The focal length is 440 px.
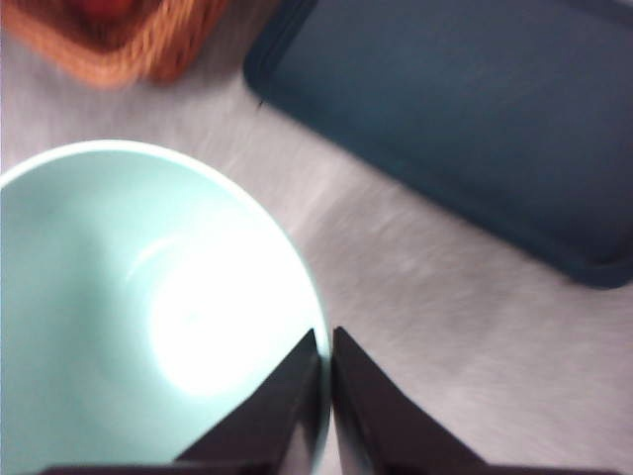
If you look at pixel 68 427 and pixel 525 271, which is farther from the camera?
pixel 525 271

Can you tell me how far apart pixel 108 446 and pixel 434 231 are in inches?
7.48

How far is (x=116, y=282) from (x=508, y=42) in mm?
253

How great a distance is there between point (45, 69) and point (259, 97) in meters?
0.180

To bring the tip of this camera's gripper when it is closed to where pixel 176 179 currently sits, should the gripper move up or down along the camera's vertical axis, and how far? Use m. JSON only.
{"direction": "up", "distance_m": 0.047}

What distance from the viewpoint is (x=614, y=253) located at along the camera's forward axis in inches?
9.27

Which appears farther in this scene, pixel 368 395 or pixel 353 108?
pixel 353 108

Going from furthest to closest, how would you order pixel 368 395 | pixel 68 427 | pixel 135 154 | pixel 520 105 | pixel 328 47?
pixel 328 47
pixel 520 105
pixel 68 427
pixel 135 154
pixel 368 395

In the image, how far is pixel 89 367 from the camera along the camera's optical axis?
16.3 cm

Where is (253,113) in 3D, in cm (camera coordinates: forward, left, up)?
(29.8, 4.7, 8.2)

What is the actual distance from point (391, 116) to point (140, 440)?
215 millimetres

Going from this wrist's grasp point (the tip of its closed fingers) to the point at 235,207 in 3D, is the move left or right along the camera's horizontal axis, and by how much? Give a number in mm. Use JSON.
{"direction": "left", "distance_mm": 31}

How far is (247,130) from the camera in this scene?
29.7 centimetres

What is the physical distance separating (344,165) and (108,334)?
0.544 ft

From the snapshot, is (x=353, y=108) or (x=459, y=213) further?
(x=353, y=108)

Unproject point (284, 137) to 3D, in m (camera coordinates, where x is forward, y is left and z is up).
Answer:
(0.290, 0.026, 0.065)

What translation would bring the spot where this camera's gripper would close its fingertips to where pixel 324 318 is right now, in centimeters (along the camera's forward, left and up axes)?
(-1.7, 0.1, 1.0)

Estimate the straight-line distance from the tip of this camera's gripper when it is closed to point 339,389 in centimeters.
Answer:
2.5

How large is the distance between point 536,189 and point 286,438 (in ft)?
0.735

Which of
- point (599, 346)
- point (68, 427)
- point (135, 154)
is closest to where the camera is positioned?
point (135, 154)

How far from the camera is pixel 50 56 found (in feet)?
0.875

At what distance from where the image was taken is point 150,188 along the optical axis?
0.145 m

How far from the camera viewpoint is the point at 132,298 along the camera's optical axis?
17.1cm

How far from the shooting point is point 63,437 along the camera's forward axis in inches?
5.83

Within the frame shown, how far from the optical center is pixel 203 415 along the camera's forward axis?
0.548ft

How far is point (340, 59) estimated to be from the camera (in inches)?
11.42

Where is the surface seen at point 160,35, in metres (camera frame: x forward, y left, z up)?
(0.251, 0.092, 0.113)
